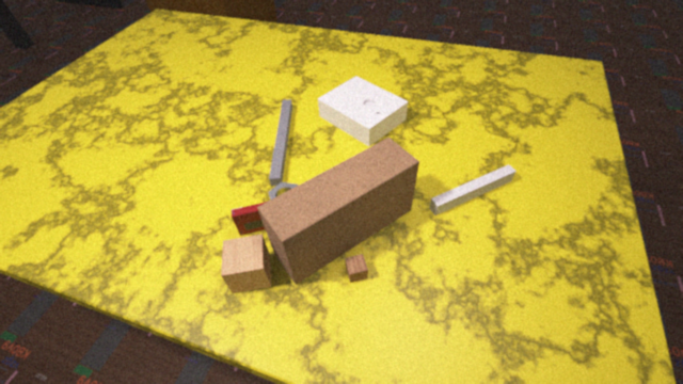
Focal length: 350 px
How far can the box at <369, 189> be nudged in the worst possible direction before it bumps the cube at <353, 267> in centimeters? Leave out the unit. 1.5
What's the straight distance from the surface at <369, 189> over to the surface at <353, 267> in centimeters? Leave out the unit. 8.6
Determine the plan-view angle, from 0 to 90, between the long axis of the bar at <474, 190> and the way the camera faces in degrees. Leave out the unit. 67
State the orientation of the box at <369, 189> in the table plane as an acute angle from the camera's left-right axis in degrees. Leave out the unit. 35
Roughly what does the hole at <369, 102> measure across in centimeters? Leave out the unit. 2.0
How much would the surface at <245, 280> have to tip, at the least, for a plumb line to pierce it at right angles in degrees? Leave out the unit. 90
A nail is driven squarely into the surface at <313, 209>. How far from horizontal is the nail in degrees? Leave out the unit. 90
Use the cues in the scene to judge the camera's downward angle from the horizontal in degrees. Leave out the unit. 49
